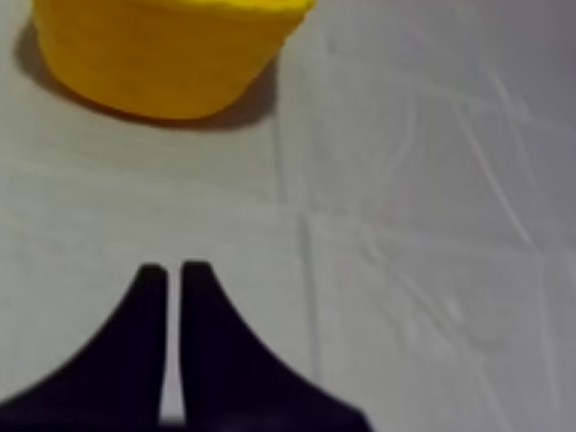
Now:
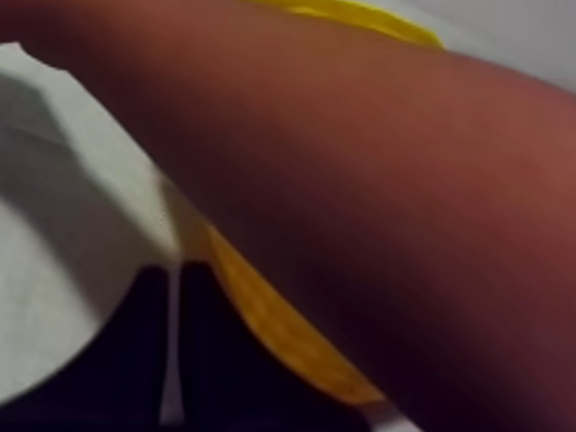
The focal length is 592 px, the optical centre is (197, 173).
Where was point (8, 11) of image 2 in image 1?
moved
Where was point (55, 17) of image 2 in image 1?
moved
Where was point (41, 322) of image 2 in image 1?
out of view
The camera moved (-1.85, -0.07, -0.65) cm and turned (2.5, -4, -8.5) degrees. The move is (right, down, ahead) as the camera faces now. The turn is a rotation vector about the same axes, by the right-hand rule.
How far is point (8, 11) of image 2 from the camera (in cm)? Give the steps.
In image 1: it moved, so can't triangulate
Depth ≈ 20.7 cm
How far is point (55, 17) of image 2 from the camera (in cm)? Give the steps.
In image 1: it moved, so can't triangulate
Depth ≈ 19.3 cm
